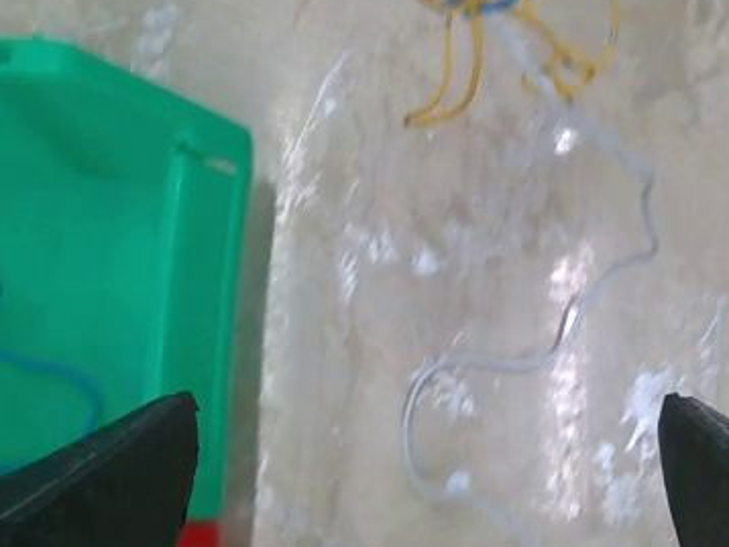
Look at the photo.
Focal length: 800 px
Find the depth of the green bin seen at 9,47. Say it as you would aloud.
two hundred thirteen millimetres
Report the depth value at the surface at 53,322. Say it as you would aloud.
two hundred seventy-five millimetres
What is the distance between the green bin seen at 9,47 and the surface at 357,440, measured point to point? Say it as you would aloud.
one hundred fifty-two millimetres
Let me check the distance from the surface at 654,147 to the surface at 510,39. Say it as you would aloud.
sixty-eight millimetres
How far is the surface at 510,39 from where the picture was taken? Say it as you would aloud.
two hundred ninety-five millimetres
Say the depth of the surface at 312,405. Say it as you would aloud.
two hundred sixty-nine millimetres
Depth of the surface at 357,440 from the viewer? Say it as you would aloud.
two hundred sixty-seven millimetres
